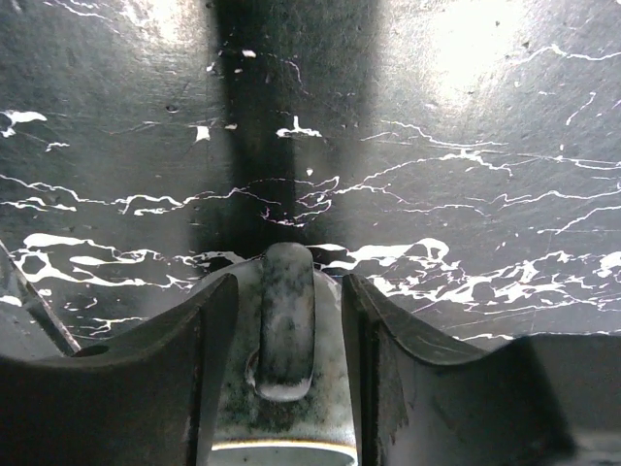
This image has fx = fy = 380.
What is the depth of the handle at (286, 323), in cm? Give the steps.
True span ≈ 5.7 cm
Edges: (282, 401), (292, 242)
Apparent span = √((292 − 282)² + (401 − 242)²) = 159 px
Depth = focal length × true span / apparent span = 380 × 5.7 / 159 = 13.6 cm
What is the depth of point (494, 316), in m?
0.253
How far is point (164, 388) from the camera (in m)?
0.068
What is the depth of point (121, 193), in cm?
15.6
